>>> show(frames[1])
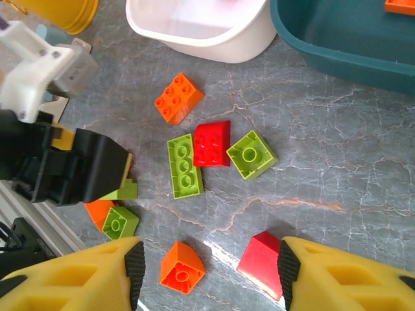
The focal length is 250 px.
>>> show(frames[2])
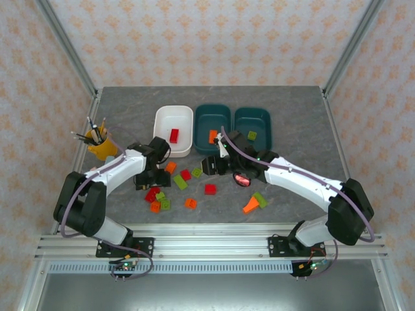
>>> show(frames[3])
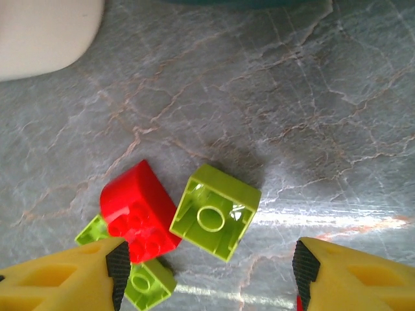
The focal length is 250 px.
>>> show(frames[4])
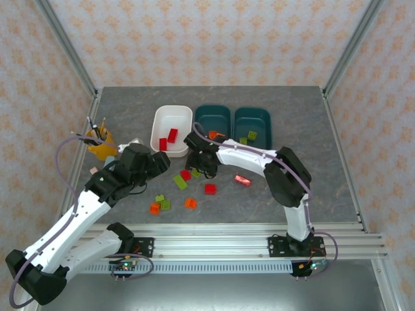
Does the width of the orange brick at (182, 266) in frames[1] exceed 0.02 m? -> yes
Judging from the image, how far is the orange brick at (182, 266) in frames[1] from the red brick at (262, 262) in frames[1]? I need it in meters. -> 0.085 m
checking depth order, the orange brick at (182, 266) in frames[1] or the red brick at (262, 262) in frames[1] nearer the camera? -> the red brick
